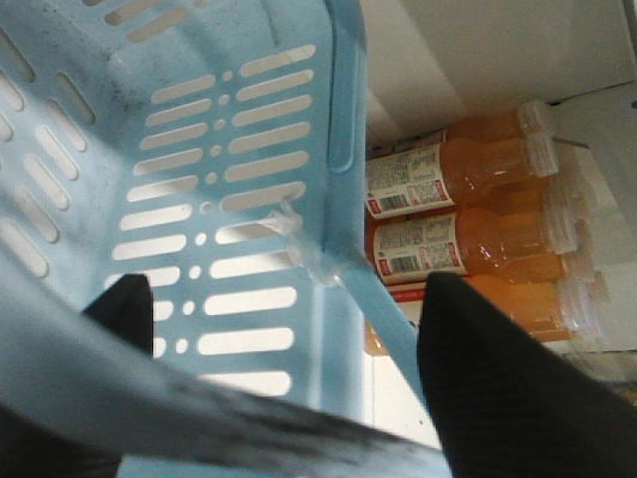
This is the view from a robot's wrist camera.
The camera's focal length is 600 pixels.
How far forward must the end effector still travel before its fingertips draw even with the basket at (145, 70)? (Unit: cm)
around 26.2 centimetres
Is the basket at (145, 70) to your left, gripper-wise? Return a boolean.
true
